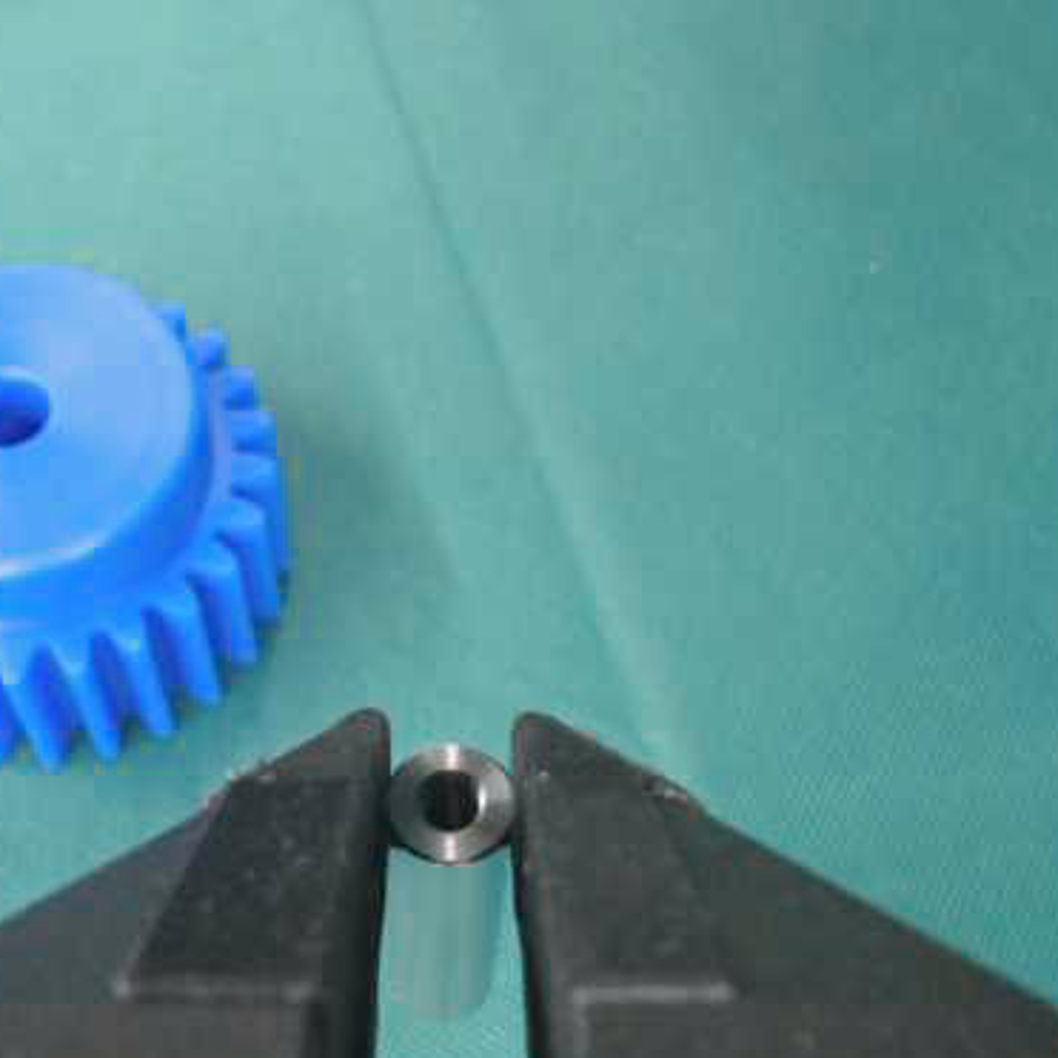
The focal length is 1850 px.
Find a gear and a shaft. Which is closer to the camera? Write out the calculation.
Gear: at (32, 514), depth ≈ 27.2 cm
Shaft: at (452, 808), depth ≈ 14.5 cm
Comparison: 14.5 < 27.2
Closer: shaft
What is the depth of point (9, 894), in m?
0.29
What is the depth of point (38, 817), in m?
0.30
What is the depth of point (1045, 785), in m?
0.30
